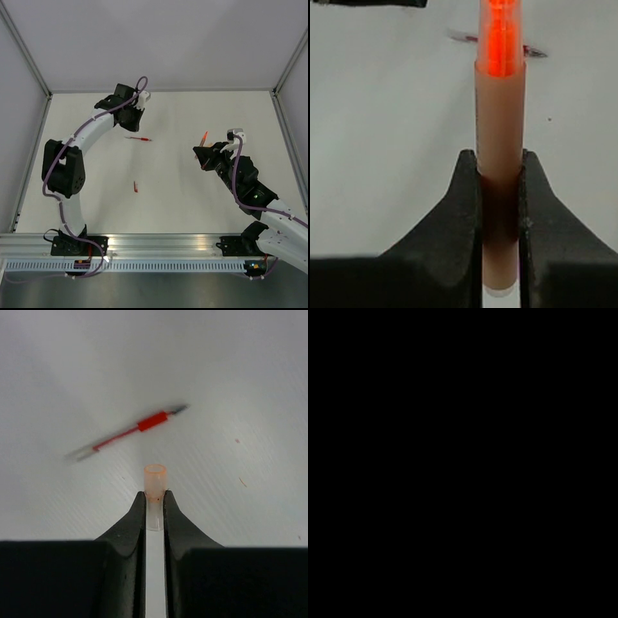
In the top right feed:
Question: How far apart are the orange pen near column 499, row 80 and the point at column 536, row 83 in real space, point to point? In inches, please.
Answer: 14.0 in

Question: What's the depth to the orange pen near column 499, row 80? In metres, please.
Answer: 0.102 m

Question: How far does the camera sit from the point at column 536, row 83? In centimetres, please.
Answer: 45.0 cm

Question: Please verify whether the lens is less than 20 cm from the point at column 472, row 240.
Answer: yes

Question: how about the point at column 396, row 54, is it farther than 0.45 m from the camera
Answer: yes

